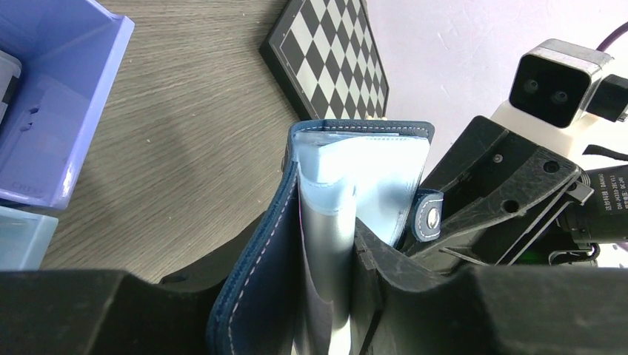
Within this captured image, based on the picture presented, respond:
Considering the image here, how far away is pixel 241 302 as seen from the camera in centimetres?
7.0

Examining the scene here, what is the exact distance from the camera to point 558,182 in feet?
0.58

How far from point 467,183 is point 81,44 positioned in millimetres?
213

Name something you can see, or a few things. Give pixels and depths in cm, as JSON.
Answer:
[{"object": "lilac tray", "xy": [52, 140], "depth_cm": 10.7}, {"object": "black housing", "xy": [592, 221], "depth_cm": 22.7}]

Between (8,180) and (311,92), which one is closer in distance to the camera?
(8,180)

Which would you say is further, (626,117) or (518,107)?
(518,107)

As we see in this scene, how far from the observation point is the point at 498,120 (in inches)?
8.74

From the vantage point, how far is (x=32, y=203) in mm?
91

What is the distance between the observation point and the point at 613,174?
22.7 cm

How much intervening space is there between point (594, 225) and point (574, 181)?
70mm

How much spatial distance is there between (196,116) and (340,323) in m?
0.19

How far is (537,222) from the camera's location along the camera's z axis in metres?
0.20

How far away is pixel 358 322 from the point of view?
9.9cm

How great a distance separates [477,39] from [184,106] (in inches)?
23.74

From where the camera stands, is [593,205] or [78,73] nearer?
[78,73]

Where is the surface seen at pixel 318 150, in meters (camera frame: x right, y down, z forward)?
(0.002, -0.009, 0.107)

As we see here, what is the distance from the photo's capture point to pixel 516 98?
0.691ft

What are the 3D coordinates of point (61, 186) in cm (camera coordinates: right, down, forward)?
(-7.5, 0.2, 9.4)
